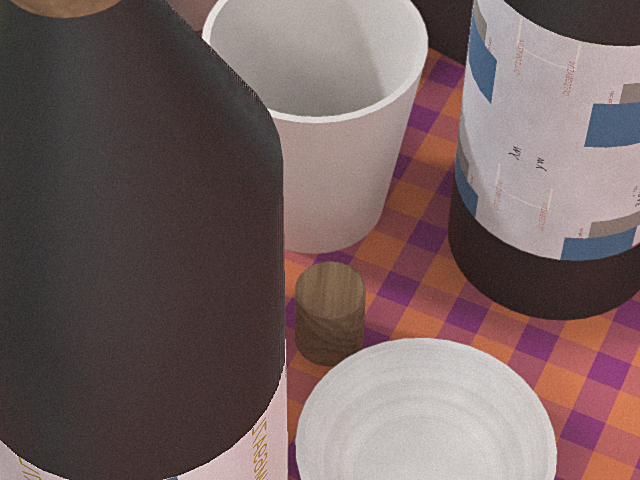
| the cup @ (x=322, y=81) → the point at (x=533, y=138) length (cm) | 13.3 |
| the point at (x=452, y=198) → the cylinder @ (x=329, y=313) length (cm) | 8.2 |
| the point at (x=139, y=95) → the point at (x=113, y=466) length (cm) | 11.3 |
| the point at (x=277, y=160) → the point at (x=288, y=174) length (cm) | 23.0 |
